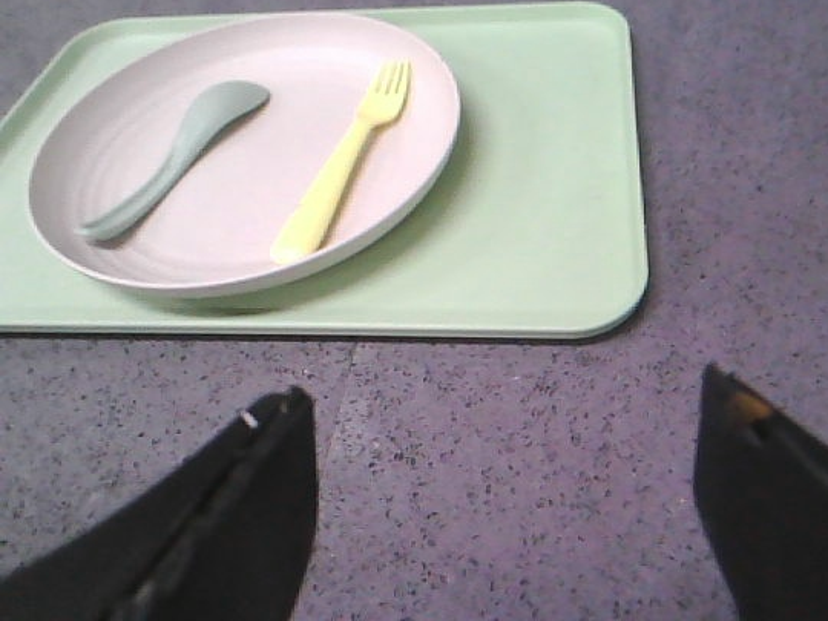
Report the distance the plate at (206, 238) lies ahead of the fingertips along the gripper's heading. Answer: 261 millimeters
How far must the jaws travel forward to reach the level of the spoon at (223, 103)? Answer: 340 millimeters
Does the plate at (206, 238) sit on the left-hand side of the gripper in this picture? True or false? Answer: True
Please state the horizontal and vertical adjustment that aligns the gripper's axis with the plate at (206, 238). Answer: Left 147 millimeters / down 66 millimeters
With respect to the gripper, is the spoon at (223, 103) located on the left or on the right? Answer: Left
